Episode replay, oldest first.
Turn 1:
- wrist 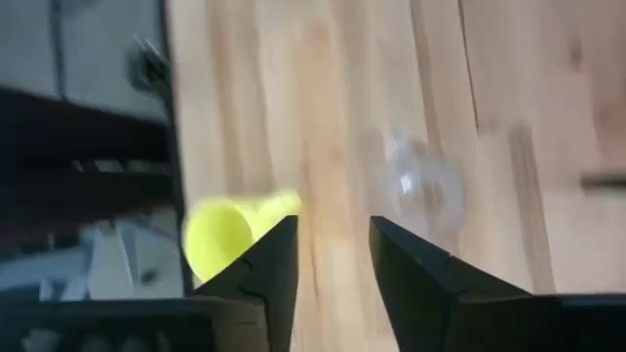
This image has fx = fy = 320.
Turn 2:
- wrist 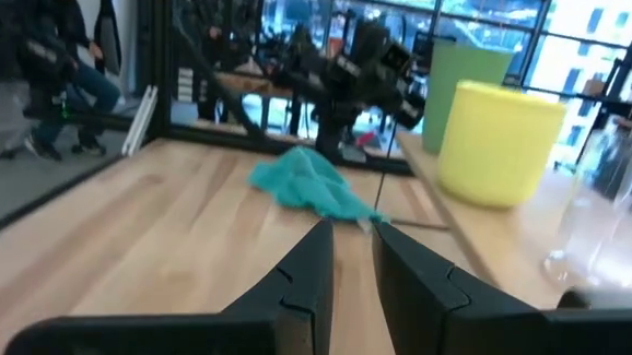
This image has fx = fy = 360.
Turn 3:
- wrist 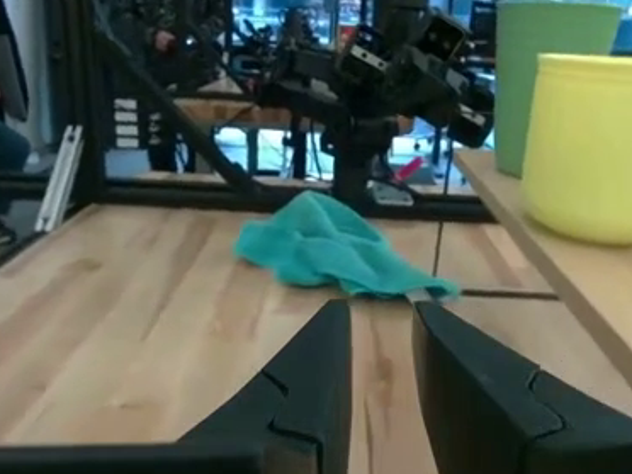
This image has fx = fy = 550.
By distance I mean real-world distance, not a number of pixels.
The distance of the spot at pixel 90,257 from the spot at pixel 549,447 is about 61 cm.
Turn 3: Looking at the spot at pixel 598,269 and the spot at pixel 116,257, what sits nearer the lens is the spot at pixel 598,269.
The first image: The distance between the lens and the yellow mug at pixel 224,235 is 36 cm.
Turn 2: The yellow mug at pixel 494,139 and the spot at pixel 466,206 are 6 cm apart.
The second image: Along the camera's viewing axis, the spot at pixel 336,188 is 58 cm out.
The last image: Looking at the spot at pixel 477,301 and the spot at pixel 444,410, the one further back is the spot at pixel 477,301.
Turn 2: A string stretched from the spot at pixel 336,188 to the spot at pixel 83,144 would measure 283 cm.
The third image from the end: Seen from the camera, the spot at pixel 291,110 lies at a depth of 37 cm.
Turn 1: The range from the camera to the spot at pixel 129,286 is 153 cm.
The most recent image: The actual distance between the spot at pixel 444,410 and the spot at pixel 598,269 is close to 20 cm.
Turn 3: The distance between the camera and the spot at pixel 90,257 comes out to 61 cm.
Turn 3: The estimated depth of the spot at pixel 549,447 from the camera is 6 cm.
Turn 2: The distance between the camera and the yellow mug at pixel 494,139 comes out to 27 cm.
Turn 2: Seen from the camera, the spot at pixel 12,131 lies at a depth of 283 cm.
